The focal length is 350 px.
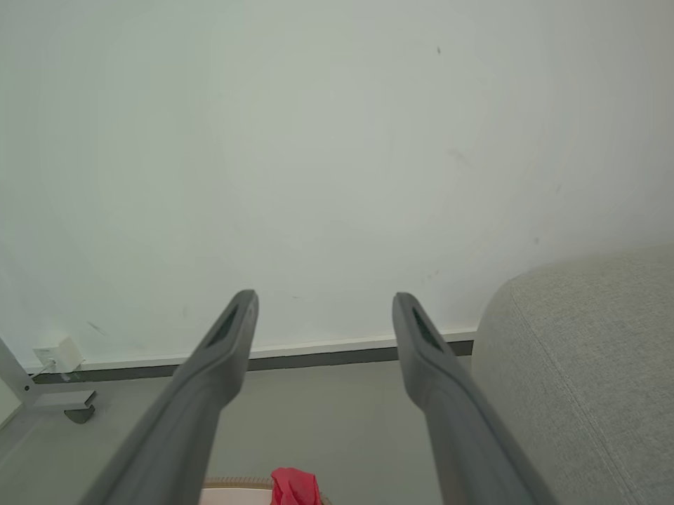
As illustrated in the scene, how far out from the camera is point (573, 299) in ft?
1.112

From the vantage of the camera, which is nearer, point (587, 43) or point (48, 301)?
point (587, 43)

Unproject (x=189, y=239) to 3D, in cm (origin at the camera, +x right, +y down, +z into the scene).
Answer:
(-30.8, -2.7, 70.4)

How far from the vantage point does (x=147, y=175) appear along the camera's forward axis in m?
0.657

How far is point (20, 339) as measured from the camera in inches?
35.11

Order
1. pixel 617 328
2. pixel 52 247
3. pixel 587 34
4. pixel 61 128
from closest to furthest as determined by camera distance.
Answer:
pixel 617 328 → pixel 587 34 → pixel 61 128 → pixel 52 247

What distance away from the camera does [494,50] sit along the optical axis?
20.46 inches

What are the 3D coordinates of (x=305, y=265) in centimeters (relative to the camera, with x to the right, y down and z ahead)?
(-6.8, 2.8, 70.6)

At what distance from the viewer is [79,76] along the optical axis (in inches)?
23.38

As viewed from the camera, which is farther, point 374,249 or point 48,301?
point 48,301

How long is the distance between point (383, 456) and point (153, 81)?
0.767 m

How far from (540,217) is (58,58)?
0.892m

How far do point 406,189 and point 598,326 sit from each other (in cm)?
38.3

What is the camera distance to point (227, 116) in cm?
59.8

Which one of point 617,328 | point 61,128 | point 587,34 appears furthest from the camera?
point 61,128

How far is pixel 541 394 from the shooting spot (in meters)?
0.289

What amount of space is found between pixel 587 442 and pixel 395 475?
40.2 cm

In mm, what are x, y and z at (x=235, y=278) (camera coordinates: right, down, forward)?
(-223, 57, 734)

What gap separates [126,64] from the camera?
57.8 centimetres

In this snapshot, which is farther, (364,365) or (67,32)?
(364,365)

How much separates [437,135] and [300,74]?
241 millimetres

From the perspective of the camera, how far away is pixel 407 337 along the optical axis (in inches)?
3.46

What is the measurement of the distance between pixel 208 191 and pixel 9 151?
16.78 inches
